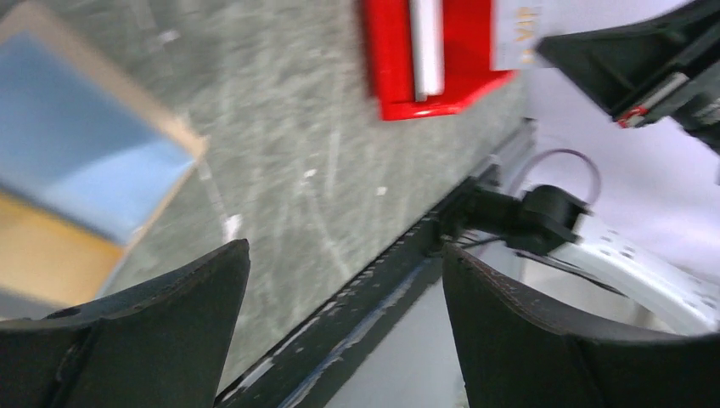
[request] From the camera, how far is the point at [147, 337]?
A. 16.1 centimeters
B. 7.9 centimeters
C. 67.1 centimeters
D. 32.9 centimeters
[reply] B
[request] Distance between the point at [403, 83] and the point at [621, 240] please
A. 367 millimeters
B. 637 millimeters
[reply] A
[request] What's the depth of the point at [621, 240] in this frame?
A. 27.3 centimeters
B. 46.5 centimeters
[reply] B
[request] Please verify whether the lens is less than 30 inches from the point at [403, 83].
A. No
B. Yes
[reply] B
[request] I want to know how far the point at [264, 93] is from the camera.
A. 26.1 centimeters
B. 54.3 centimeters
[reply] A
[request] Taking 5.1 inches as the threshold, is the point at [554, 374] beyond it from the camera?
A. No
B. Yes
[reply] A
